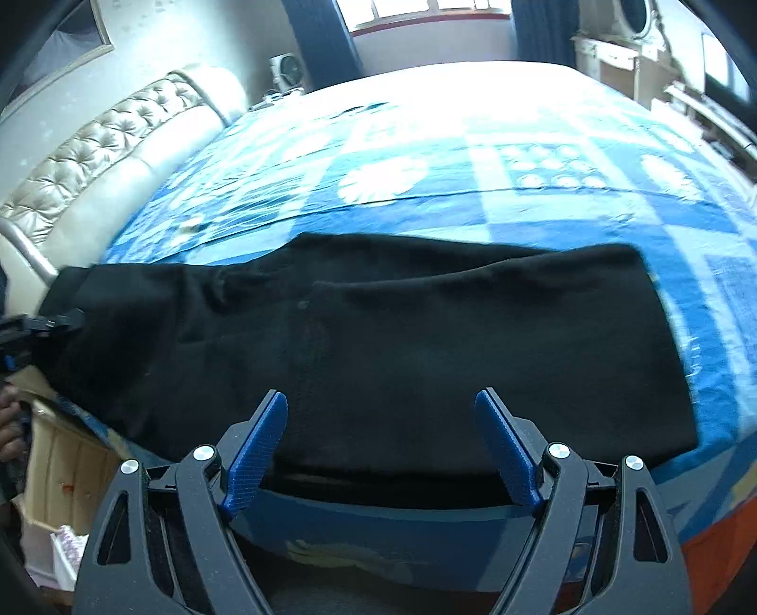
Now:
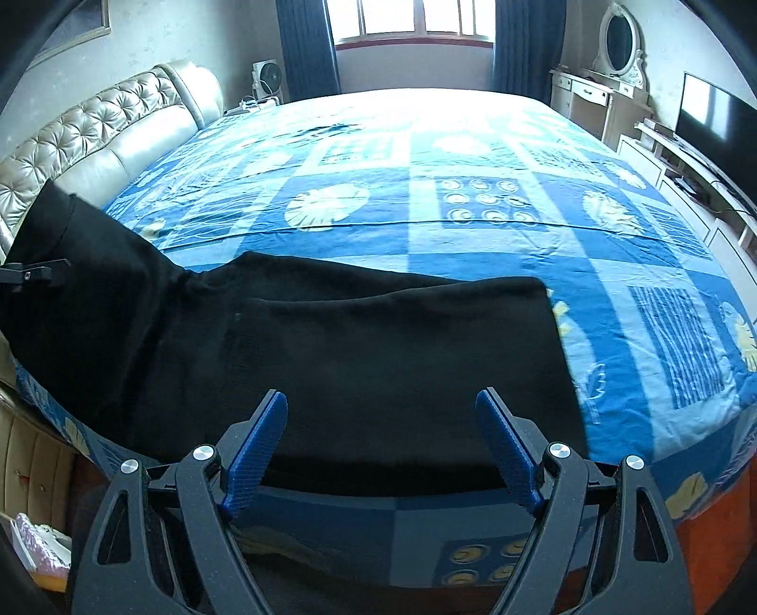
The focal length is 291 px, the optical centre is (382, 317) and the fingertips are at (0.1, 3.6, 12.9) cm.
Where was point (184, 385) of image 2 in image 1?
[238, 384]
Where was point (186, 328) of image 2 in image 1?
[235, 322]
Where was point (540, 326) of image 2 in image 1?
[642, 296]
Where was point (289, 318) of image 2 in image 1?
[363, 301]
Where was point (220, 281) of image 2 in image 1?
[273, 268]
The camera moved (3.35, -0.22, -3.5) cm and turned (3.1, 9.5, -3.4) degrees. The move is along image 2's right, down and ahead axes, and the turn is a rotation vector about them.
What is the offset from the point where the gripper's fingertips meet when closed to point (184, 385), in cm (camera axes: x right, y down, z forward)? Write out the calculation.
In image 1: (238, 384)
Lens distortion: too large to triangulate
Estimated depth ≈ 21.3 cm
Right of the camera ≈ -17.9 cm
Down from the camera ≈ 6.1 cm
From the fingertips = (right, down, depth) − fingertips = (-17.9, 6.1, 21.3) − (0.1, 3.6, 12.9) = (-18.0, 2.5, 8.4) cm
Between the fingers? no
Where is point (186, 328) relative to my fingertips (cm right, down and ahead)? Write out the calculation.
In image 1: (235, 322)
Lens distortion: too large to triangulate
Estimated depth ≈ 25.4 cm
Right of the camera ≈ -20.5 cm
Down from the camera ≈ 1.1 cm
From the fingertips = (right, down, depth) − fingertips = (-20.5, 1.1, 25.4) − (0.1, 3.6, 12.9) = (-20.6, -2.5, 12.5) cm
Between the fingers? no
